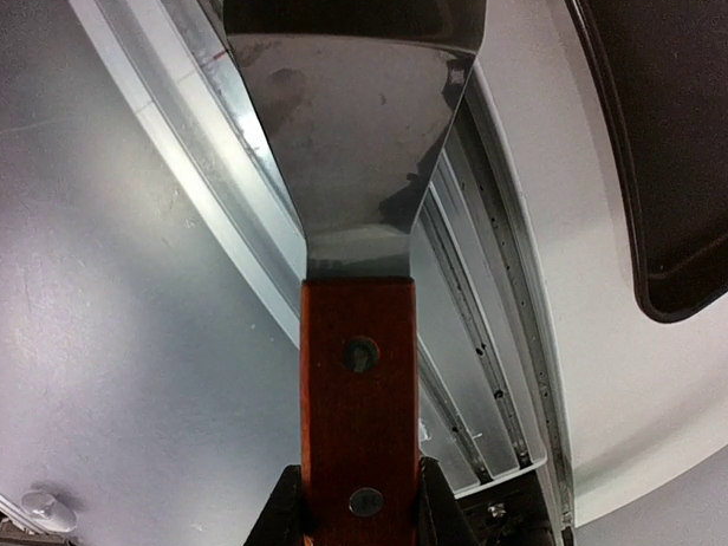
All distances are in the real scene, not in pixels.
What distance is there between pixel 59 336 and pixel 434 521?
0.192 metres

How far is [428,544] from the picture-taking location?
0.198 ft

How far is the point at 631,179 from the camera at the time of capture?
0.134 metres

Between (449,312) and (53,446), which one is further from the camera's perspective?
(53,446)

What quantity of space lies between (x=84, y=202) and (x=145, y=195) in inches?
1.13

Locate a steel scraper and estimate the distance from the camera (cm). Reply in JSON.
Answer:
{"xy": [351, 123], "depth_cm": 6.6}

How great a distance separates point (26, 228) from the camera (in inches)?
5.20

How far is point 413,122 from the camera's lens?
6.7 centimetres

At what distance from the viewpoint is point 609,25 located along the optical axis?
121mm

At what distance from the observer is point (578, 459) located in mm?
274

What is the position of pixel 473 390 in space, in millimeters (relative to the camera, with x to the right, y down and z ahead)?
(56, 60, 197)

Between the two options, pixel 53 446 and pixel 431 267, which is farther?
pixel 53 446

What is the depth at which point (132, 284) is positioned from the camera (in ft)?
0.494

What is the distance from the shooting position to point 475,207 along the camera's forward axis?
154mm

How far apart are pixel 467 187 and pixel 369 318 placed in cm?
9.3

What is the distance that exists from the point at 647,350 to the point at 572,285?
96 mm

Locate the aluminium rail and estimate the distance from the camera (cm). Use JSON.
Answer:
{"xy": [499, 348], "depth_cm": 18.6}

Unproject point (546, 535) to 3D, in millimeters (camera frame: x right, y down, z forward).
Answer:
(155, 222, 271)

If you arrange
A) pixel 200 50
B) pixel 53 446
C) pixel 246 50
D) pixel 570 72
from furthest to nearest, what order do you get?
pixel 53 446, pixel 570 72, pixel 200 50, pixel 246 50
